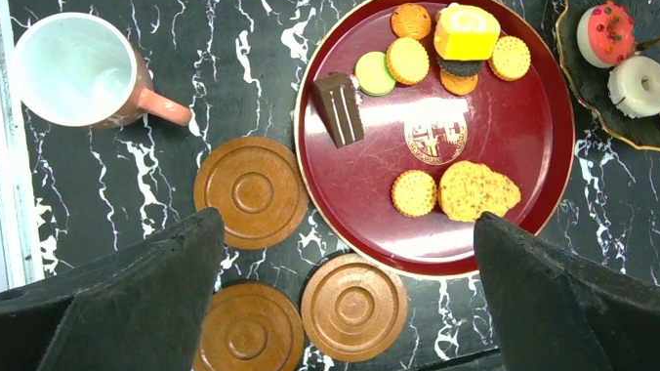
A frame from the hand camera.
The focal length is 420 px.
Query: In the camera's view, shifting the gripper which way, left or right, would widen the sideways gap to the pinkish cup?
Result: right
Query: If you traced a finger across the picture starting from its right side, would it hit the cookie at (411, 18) after the pinkish cup?
Result: no
Query: In a NumPy image array indexed as img[row, col] with row 0 at the top, is the row index of the cookie smaller than that of the pinkish cup?
Result: yes
